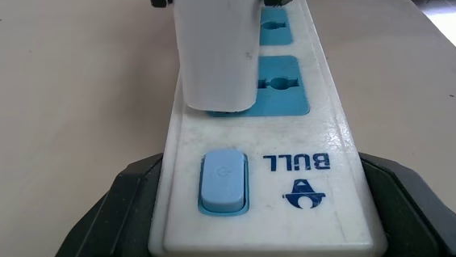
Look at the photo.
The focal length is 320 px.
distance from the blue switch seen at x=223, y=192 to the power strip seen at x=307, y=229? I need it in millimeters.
~22 millimeters
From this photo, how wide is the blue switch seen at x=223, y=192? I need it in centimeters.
~1.2 centimeters
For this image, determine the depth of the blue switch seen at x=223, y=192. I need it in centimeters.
~8.0 centimeters
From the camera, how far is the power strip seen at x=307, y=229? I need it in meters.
~0.076 meters
